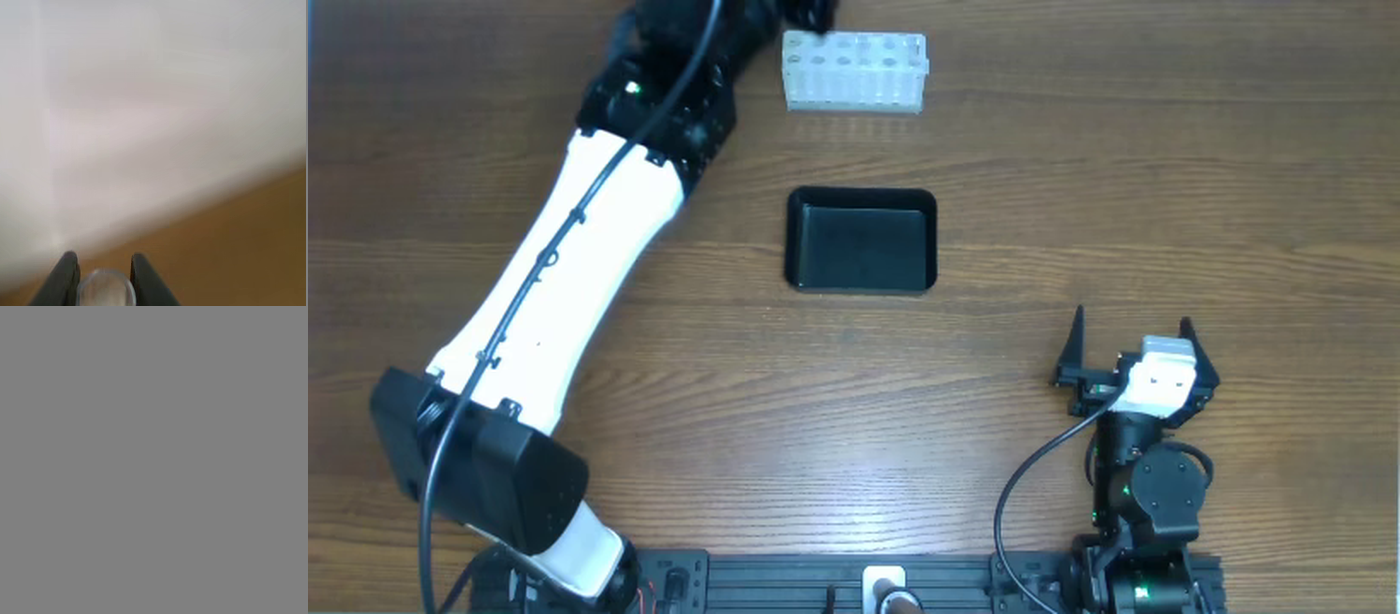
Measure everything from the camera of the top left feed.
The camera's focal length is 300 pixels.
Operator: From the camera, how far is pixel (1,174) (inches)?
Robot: 13.4
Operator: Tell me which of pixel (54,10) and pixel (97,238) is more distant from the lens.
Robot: pixel (97,238)
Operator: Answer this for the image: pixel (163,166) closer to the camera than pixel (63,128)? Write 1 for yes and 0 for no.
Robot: 0
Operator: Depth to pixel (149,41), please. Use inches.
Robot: 14.0
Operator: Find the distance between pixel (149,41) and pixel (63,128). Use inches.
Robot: 5.6
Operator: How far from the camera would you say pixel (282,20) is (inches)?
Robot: 18.4
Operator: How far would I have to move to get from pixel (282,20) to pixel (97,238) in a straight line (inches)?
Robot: 17.6
